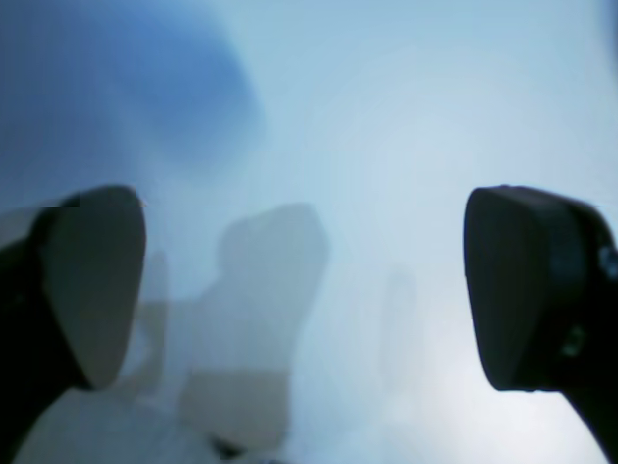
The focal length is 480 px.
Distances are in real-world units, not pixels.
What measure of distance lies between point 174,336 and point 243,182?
0.060 m

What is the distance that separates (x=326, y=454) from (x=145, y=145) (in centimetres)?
13.1

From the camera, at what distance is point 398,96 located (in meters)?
0.179

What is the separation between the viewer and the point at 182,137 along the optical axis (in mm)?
167

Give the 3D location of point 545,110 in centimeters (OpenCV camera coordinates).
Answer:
(9.4, -4.9, 19.0)

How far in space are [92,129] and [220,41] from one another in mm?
53

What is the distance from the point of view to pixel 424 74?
0.181 metres

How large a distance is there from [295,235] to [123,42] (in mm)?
88

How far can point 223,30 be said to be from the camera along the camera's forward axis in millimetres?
168

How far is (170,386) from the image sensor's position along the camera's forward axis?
169 mm

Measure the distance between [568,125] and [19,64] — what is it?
20.2 centimetres

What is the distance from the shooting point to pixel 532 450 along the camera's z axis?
0.630 ft

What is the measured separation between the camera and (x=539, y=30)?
188 mm

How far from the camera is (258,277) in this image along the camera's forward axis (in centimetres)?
17.3

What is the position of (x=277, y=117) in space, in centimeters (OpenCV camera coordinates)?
(-1.1, -4.1, 17.2)

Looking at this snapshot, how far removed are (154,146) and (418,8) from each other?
0.358 ft

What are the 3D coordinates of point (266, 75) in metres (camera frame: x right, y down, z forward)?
(-0.015, -0.055, 0.170)

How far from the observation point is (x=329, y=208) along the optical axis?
175 mm
